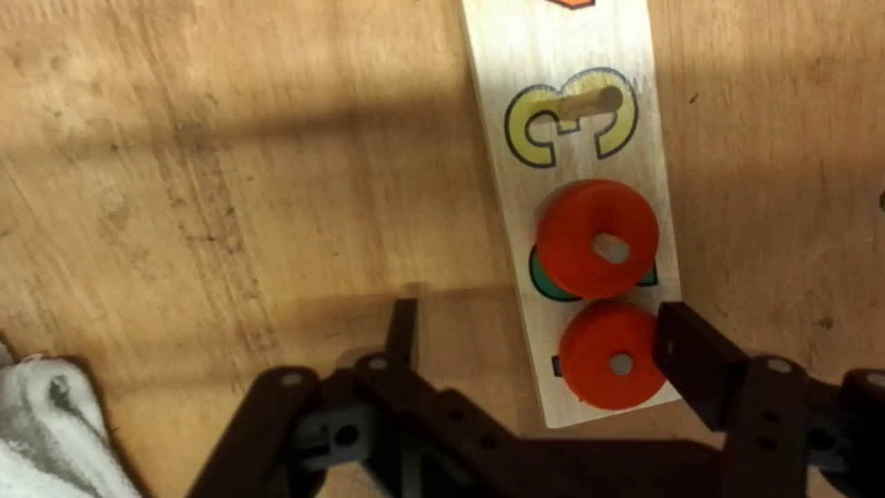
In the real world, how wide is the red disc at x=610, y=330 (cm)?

Something like 3.0 cm.

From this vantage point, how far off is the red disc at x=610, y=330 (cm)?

About 16.3 cm.

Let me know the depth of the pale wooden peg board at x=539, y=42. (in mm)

Estimated at 158 mm.

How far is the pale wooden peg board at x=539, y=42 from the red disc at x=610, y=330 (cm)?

Close to 9.4 cm.

